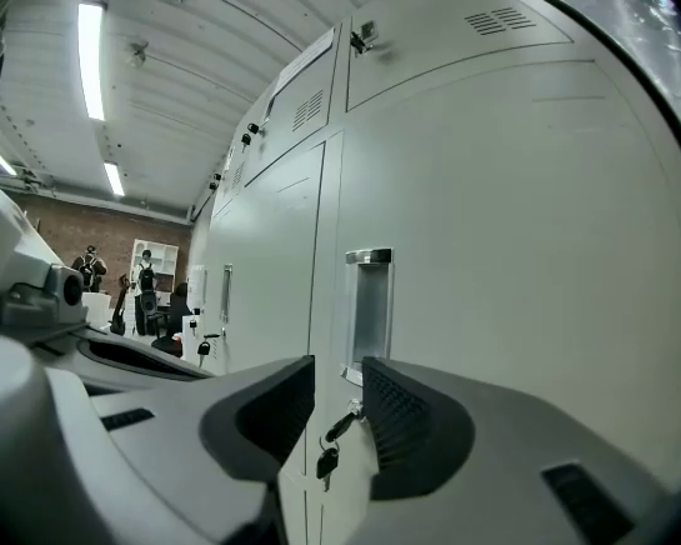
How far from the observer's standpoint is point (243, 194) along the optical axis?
376mm

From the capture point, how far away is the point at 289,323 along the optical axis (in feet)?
0.678

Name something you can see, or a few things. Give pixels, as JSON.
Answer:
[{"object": "key", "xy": [333, 433]}]

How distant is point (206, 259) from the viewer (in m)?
0.544

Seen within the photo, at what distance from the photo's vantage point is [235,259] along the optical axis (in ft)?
1.117

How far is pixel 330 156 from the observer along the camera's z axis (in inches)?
7.72

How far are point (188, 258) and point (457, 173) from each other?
204.41 inches

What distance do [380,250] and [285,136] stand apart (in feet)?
0.960

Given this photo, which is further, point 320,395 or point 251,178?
point 251,178

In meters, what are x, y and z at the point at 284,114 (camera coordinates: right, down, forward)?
(-0.114, -0.328, 0.313)

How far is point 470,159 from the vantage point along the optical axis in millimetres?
104

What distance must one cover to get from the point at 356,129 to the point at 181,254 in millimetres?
5102

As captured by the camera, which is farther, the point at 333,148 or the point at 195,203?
the point at 195,203

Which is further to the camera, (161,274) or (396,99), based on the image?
(161,274)

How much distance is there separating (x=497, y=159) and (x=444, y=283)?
9.1 centimetres

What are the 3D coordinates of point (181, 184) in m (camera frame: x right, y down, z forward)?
(-2.985, -1.667, 2.718)

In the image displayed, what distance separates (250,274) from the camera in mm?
286

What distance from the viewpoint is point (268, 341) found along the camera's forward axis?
0.232 meters
